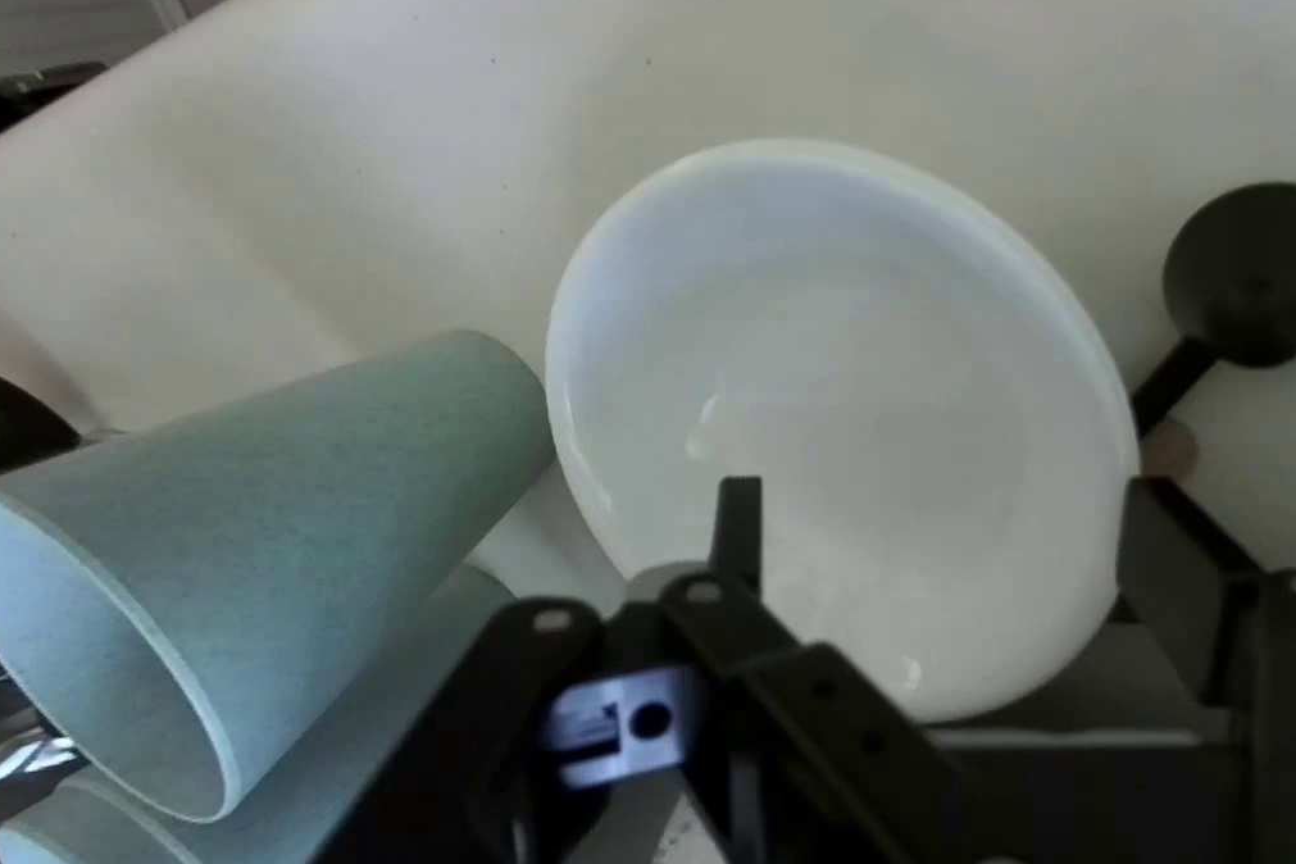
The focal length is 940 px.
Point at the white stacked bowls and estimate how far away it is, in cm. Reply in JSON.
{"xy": [831, 376], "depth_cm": 21.2}
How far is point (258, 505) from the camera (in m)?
0.20
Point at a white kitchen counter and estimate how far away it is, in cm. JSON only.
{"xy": [371, 118], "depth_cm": 26.8}
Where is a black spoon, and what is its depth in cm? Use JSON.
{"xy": [1267, 273], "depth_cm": 16.2}
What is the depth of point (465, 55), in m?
0.24
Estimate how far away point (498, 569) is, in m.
0.34
